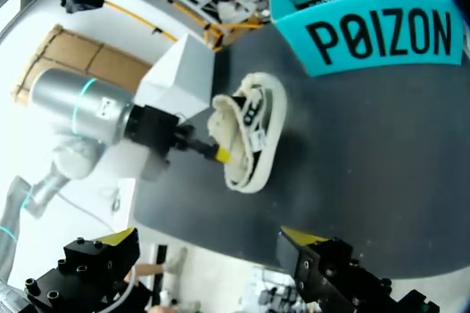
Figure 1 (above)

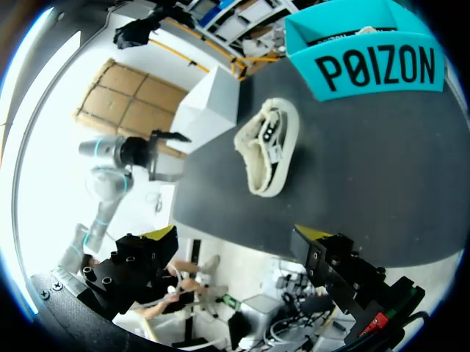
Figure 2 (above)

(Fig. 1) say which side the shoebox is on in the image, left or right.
right
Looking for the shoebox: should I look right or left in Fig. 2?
right
